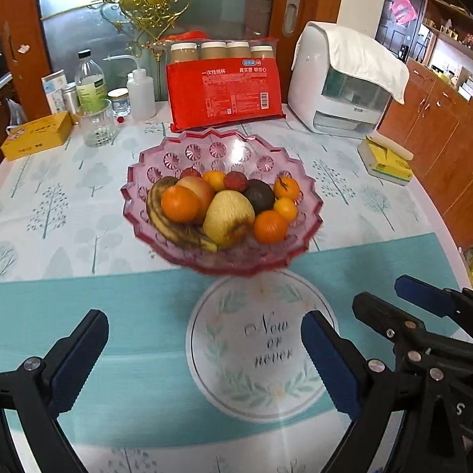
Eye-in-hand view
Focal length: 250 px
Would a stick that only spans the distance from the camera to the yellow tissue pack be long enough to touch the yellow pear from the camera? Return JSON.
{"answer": "yes"}

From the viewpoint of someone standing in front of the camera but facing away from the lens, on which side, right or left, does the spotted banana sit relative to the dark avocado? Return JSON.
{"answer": "left"}

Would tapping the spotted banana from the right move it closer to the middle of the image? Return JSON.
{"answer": "no"}

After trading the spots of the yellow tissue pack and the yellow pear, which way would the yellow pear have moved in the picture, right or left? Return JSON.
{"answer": "right"}

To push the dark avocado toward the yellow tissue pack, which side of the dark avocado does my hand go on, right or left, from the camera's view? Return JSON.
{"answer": "left"}

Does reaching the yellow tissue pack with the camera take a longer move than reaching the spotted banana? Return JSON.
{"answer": "yes"}

